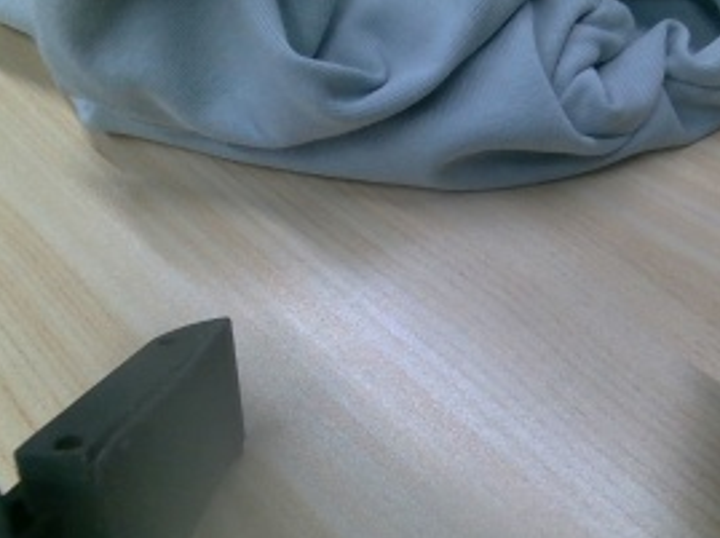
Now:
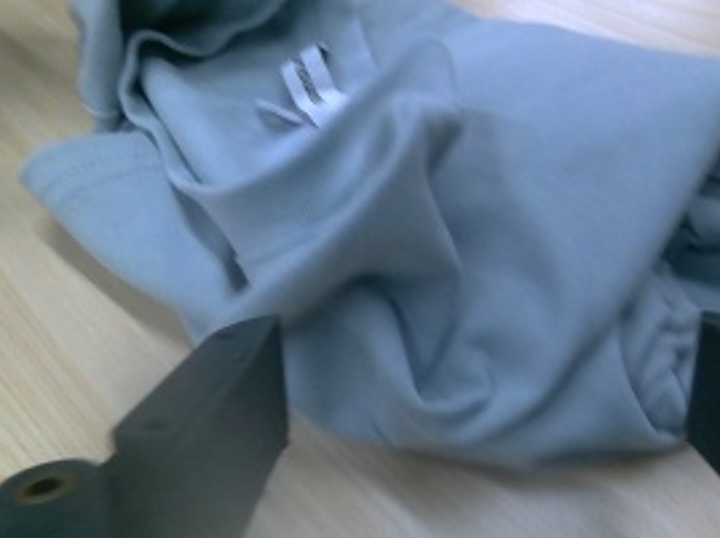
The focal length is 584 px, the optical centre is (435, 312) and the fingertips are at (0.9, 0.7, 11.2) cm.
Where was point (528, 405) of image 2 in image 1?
[428, 80]
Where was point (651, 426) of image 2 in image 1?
[571, 125]
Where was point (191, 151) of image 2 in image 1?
out of view
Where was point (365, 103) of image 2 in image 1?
out of view
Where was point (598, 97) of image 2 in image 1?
out of view
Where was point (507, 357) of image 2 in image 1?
[403, 37]
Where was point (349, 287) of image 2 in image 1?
out of view
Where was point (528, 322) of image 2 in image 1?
out of view
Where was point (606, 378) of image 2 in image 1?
[516, 61]
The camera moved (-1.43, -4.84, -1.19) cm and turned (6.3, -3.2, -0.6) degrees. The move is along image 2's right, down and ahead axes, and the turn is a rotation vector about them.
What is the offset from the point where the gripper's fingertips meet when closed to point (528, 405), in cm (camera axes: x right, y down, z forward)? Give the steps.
In image 1: (428, 80)
Lens distortion: small
Without the rotation = (428, 80) rotated by (-6.3, 3.2, 0.6) degrees = (462, 151)
Shift in y = 151 - 405 = -254 px
Pixels from centre = 151 - 312 = -161 px
Depth = (focal length * move down - pixels from centre * move ahead) / shift = (584 * (-4.84) - (-161) * (-1.19)) / (-254) = (-2826.56 - 191.59) / (-254) = -3018.15 / (-254) = 11.9 cm
Right of the camera = (x - centre x) * depth / focal length = (528 - 435) * 11.9 / 584 = 1.9 cm
Down from the camera = (y - centre y) * depth / focal length = (405 - 312) * 11.9 / 584 = 1.9 cm
From the fingertips = (right, down, depth) - fingertips = (1.9, 1.9, 11.9) - (0.9, 0.7, 11.2) = (1.0, 1.2, 0.7) cm
Would the fingertips close on that exact spot? maybe
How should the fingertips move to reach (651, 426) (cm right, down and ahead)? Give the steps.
In image 1: (571, 125)
Lens distortion: small
Without the rotation = (571, 125) rotated by (-6.3, 3.2, 0.6) degrees = (603, 193)
Shift in y = 193 - 426 = -233 px
Pixels from centre = 193 - 312 = -119 px
Depth = (focal length * move down - pixels from centre * move ahead) / shift = (584 * (-4.84) - (-119) * (-1.19)) / (-233) = (-2826.56 - 141.61) / (-233) = -2968.17 / (-233) = 12.7 cm
Right of the camera = (x - centre x) * depth / focal length = (651 - 435) * 12.7 / 584 = 4.7 cm
Down from the camera = (y - centre y) * depth / focal length = (426 - 312) * 12.7 / 584 = 2.5 cm
From the fingertips = (right, down, depth) - fingertips = (4.7, 2.5, 12.7) - (0.9, 0.7, 11.2) = (3.8, 1.8, 1.5) cm
Would the fingertips close on that exact spot? no
